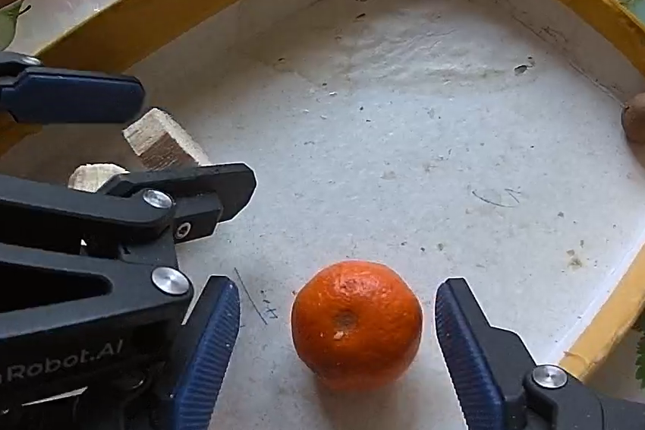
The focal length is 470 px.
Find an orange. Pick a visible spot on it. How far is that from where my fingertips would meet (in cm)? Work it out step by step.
Where the fingertips would meet: at (338, 295), depth ≈ 12.9 cm
Orange: at (357, 324), depth ≈ 11.0 cm
Ahead = object depth − fingertip depth = 11.0 − 12.9 = -1.9 cm
Right of the fingertips ≈ 0.4 cm
Down from the fingertips ≈ 0.2 cm
Straight-line distance = √(ahead² + right² + down²) = √((-1.9)² + 0.4² + 0.2²) = 2.0 cm
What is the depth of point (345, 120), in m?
0.182
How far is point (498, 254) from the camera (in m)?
0.149
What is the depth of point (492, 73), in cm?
19.4
